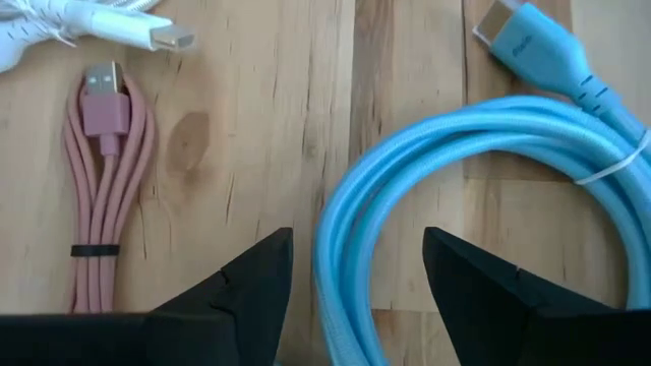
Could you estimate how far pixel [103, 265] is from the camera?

Depth: 11.9cm.

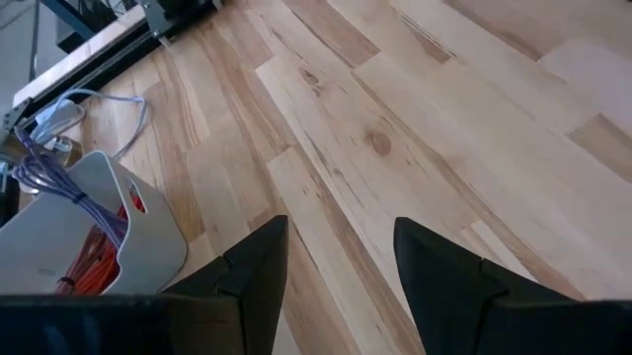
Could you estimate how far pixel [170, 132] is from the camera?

Depth: 43.3cm.

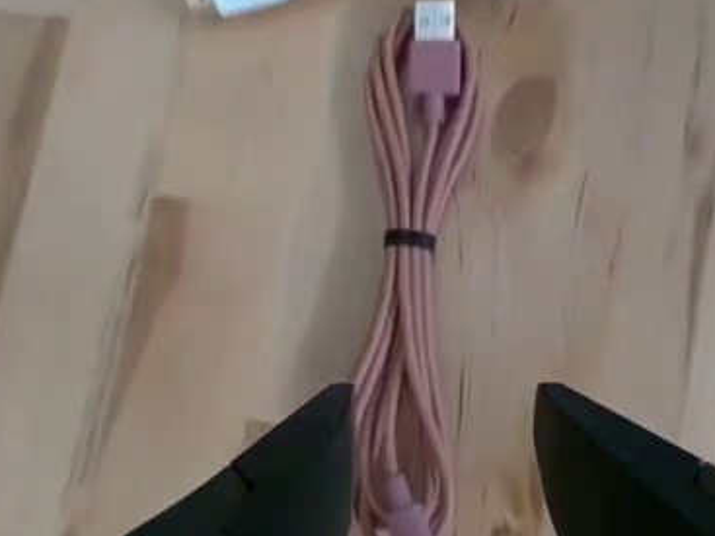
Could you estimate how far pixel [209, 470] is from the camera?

Depth: 18.1cm.

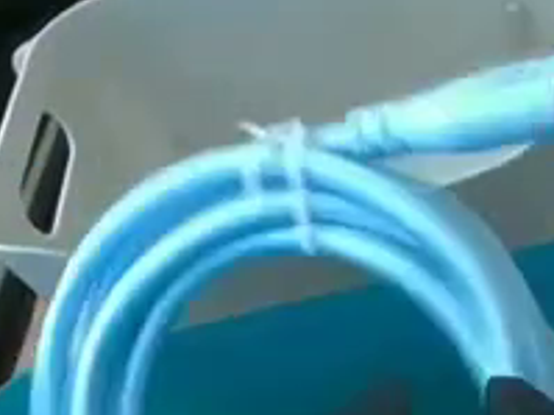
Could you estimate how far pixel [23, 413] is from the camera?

Depth: 22.4cm.

